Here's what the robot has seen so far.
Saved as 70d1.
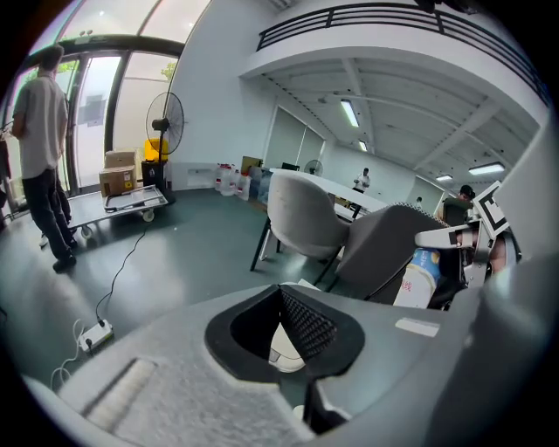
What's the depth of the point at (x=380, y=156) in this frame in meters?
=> 4.68 m
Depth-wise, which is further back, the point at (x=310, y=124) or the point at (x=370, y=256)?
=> the point at (x=310, y=124)
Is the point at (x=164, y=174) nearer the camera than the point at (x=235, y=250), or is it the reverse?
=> the point at (x=235, y=250)
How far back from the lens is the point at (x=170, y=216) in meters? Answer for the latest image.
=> 1.31 m
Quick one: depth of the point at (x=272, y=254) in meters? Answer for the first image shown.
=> 1.22 m
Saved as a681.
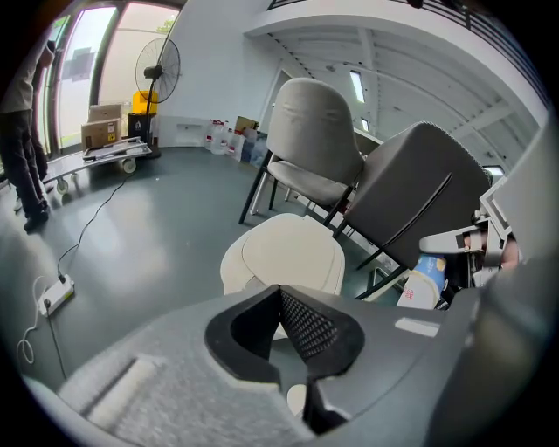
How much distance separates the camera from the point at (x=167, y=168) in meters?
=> 1.12 m
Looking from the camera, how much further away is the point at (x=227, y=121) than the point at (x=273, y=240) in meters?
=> 1.61 m
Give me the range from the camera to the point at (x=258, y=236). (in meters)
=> 0.26 m
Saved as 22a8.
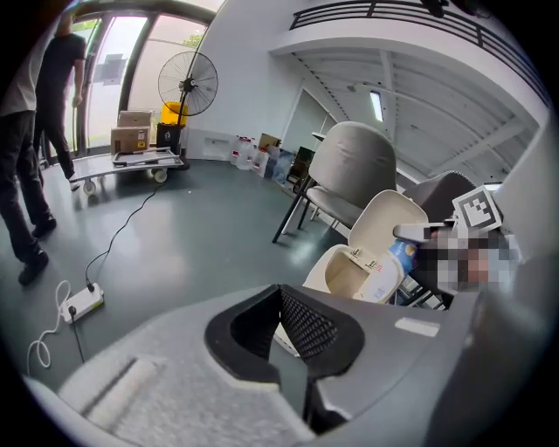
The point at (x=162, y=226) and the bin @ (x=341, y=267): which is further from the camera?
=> the point at (x=162, y=226)
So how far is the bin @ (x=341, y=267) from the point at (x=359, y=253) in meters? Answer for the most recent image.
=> 0.09 m
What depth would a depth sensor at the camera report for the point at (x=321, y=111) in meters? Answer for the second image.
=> 0.30 m
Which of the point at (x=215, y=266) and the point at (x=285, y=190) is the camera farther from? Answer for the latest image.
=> the point at (x=285, y=190)
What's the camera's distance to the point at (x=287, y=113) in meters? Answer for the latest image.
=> 2.72 m
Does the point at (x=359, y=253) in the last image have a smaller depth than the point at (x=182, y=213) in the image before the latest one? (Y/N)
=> Y
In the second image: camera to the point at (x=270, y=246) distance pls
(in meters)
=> 0.25 m
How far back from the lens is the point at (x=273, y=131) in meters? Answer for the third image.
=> 2.81 m
